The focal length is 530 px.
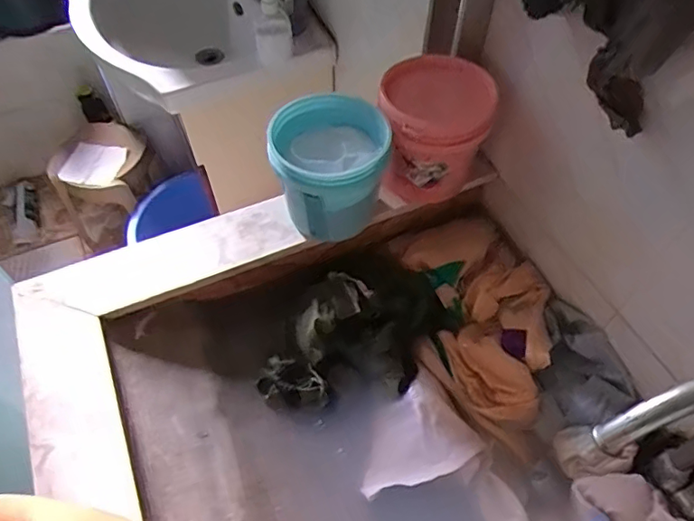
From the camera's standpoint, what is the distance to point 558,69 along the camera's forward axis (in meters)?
0.534

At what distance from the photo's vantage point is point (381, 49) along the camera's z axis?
1124 mm

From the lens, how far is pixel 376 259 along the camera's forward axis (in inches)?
24.97

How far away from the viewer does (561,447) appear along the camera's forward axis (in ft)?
1.733

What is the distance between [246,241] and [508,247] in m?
0.325

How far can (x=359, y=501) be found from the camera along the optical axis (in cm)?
50.9

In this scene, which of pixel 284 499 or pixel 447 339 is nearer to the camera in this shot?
pixel 284 499

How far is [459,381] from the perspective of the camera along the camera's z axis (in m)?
0.571

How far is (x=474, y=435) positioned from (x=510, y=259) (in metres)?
0.222

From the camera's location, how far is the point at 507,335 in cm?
59.4

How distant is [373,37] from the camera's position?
3.590 feet

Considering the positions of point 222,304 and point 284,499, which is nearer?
point 284,499

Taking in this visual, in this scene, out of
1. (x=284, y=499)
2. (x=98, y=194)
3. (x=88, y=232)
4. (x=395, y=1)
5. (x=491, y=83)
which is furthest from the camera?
(x=88, y=232)

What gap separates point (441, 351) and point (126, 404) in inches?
13.04

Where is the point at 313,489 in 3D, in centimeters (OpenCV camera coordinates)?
(-3.3, 22.2, 51.0)

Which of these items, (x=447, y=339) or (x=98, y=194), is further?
(x=98, y=194)

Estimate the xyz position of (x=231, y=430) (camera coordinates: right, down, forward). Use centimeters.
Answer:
(-11.7, 17.3, 53.8)

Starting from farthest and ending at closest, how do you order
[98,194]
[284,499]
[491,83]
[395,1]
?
[98,194] > [395,1] > [491,83] > [284,499]

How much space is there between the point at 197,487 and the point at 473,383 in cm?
29.7

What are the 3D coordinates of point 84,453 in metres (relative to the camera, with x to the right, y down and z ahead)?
(-0.230, 0.169, 0.462)

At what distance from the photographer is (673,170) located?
438 mm

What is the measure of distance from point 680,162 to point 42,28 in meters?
1.357

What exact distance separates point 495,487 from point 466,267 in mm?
243
